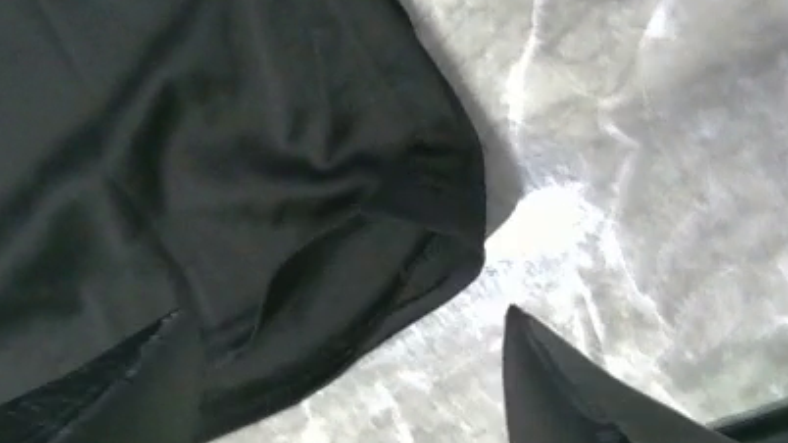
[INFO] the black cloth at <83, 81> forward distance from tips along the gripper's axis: 5 in
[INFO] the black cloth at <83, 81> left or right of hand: left
